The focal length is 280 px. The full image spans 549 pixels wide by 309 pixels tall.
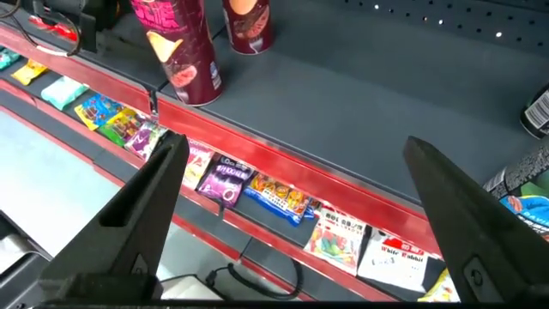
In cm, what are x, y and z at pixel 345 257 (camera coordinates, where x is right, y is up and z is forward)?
(16.5, -23.1, 63.6)

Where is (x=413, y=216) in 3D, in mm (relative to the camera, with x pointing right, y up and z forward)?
(139, -60, 277)

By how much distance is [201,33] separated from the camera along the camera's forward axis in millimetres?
290

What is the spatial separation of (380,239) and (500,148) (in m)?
0.382

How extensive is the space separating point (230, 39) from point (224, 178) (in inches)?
16.86

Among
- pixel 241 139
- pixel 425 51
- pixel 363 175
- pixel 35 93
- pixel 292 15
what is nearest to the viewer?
pixel 363 175

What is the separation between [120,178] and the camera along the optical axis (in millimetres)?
1266

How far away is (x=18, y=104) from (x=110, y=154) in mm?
506

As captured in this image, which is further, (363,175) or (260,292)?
(260,292)

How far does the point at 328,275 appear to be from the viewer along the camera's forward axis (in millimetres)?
661

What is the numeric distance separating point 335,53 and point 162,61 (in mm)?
239

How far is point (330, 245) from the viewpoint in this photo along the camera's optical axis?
65.0 centimetres

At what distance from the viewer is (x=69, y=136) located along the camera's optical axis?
4.610 ft

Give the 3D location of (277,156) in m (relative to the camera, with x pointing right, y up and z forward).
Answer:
(0.006, -0.002, 0.329)

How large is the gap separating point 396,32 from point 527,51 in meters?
0.173

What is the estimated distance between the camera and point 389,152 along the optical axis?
30.9 cm

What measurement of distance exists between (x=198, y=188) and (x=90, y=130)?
1.412ft

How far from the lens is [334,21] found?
0.454m

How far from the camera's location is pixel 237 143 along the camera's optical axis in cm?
35.3

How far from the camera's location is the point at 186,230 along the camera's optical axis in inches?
45.77

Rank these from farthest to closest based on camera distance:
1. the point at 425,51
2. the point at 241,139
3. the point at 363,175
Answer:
the point at 425,51 > the point at 241,139 > the point at 363,175

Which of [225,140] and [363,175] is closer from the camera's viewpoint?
[363,175]

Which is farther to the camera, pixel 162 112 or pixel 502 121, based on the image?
pixel 162 112
